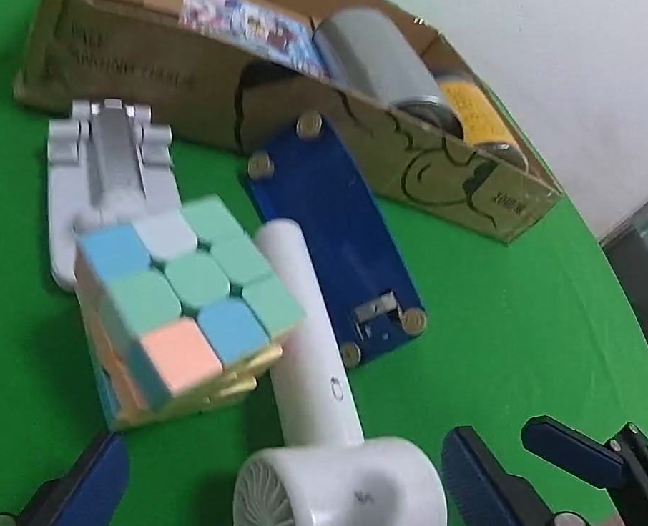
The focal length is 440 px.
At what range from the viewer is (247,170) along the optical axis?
27.5 centimetres

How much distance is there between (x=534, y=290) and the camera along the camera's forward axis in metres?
0.41

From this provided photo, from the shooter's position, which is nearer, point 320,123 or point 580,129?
point 320,123

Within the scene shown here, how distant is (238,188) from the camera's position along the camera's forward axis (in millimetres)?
267

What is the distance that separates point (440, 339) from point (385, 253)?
0.09m

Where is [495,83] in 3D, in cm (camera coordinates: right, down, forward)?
(60.7, -63.8, 137.7)

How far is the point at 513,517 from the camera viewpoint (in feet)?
0.23

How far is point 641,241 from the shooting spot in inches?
86.10

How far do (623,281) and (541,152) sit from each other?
1.21 metres

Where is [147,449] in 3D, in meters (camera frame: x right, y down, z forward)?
(-0.067, 0.071, 0.148)

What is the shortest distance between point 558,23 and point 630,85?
1.828ft

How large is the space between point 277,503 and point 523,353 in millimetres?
280

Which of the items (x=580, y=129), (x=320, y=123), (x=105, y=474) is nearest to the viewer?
(x=105, y=474)

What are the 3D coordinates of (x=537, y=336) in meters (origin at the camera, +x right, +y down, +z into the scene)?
(0.196, 0.063, 0.364)

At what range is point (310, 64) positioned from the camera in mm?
338

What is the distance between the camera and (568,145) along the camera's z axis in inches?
66.08

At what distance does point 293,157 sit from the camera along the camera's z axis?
25.8 cm

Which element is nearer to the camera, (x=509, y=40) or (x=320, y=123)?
(x=320, y=123)

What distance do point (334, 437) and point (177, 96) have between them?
21.6 centimetres

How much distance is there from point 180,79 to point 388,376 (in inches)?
8.39

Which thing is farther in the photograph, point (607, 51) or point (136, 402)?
point (607, 51)

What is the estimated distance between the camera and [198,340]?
129mm

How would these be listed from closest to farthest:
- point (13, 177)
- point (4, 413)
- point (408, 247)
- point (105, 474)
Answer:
point (105, 474), point (4, 413), point (13, 177), point (408, 247)
